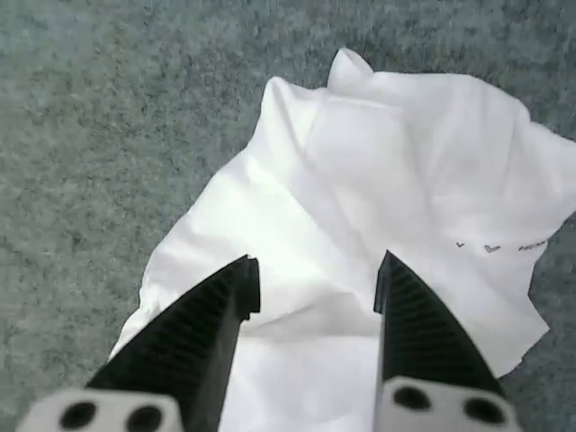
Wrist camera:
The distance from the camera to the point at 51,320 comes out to 0.211 meters.
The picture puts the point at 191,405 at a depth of 0.078 meters.
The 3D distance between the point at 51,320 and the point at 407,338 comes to 0.191 meters.
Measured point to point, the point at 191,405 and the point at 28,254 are 0.166 meters apart.
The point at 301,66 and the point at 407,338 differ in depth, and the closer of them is the point at 407,338.
